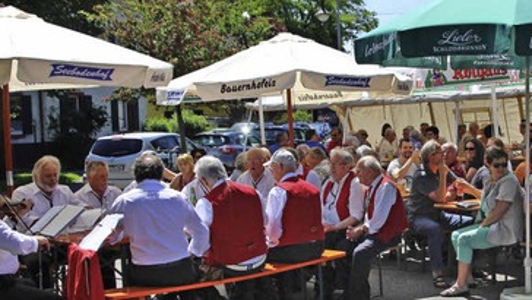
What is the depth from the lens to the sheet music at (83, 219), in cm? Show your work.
Edges: (65, 232), (105, 210)
True size across the view ≈ 36.3 cm
Size in pixels = √((105 - 65)² + (232 - 210)²) = 46 px
Focal length ≈ 830 px
Depth = focal length · true size / size in pixels = 830 · 36.3 / 46 = 655.0 cm
